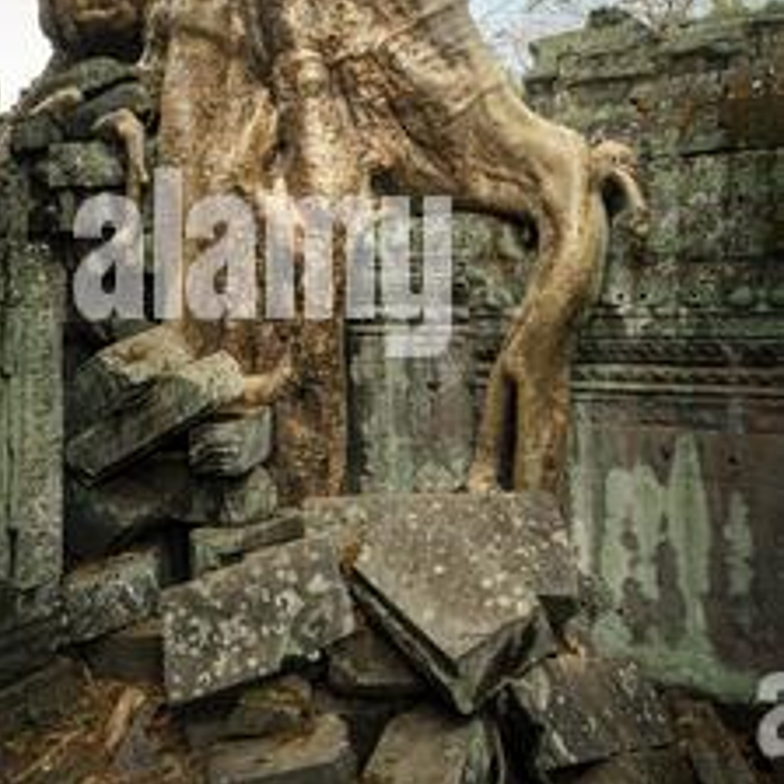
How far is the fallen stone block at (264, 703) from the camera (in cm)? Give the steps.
Edges: (227, 722), (311, 694)
True span ≈ 24.6 cm
Apparent span = sqrt((311 - 227)^2 + (722 - 694)^2) = 89 px
Focal length ≈ 920 px
Depth = focal length * true span / apparent span = 920 * 24.6 / 89 = 254.3 cm
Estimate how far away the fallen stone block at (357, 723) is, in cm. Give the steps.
Edges: (317, 700), (403, 700)
True span ≈ 23.9 cm
Apparent span = 403 - 317 = 86 px
Depth = focal length * true span / apparent span = 920 * 23.9 / 86 = 255.7 cm
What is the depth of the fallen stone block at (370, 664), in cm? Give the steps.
Edges: (327, 680), (423, 680)
True span ≈ 26.9 cm
Apparent span = 423 - 327 = 96 px
Depth = focal length * true span / apparent span = 920 * 26.9 / 96 = 257.8 cm
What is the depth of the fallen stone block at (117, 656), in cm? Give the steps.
Edges: (82, 654), (163, 653)
True span ≈ 26.2 cm
Apparent span = sqrt((163 - 82)^2 + (654 - 653)^2) = 81 px
Depth = focal length * true span / apparent span = 920 * 26.2 / 81 = 297.6 cm
